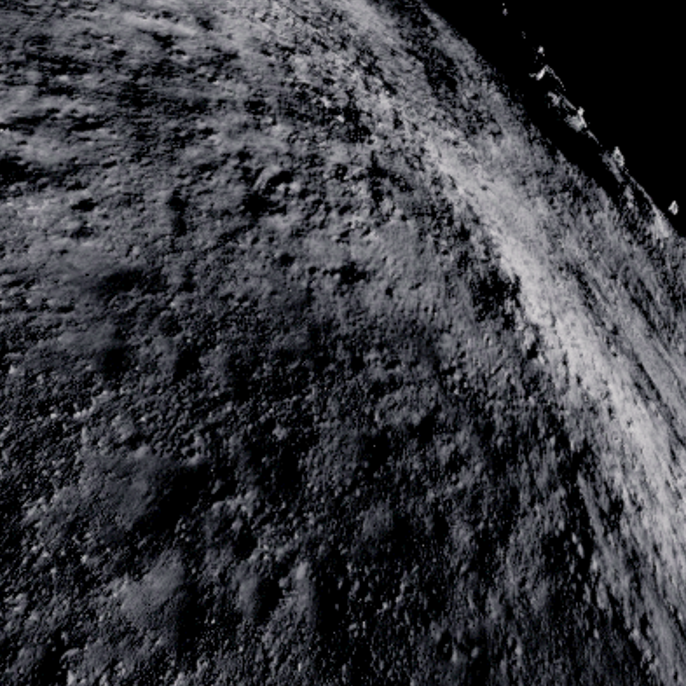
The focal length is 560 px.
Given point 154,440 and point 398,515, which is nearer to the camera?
point 154,440

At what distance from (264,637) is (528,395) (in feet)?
40.0

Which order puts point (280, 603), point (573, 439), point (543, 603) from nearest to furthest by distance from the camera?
point (280, 603), point (543, 603), point (573, 439)

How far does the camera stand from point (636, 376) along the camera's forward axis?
1358 inches

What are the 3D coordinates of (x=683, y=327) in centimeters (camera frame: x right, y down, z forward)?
(4060, -187, 6158)

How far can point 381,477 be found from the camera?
11.2 metres

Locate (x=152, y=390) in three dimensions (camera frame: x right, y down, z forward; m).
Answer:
(-2.99, 0.75, 9.55)

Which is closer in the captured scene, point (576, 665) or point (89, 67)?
point (576, 665)

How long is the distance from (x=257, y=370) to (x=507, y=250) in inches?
868

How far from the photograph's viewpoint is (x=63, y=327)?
9379mm

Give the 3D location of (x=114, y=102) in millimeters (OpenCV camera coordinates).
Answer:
(-5161, -5591, 13637)

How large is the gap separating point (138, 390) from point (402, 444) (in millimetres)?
5494

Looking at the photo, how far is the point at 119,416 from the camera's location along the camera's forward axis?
29.4ft

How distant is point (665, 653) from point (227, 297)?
13.4 meters

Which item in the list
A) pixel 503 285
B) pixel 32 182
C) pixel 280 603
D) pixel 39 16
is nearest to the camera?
pixel 280 603

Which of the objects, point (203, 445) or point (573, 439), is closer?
point (203, 445)

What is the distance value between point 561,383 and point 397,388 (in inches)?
395

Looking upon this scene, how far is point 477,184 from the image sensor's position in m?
37.1

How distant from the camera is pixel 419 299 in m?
17.0

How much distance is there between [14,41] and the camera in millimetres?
12723

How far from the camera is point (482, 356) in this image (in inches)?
680

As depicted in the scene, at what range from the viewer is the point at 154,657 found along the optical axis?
721 centimetres

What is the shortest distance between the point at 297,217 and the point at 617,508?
12.9 m
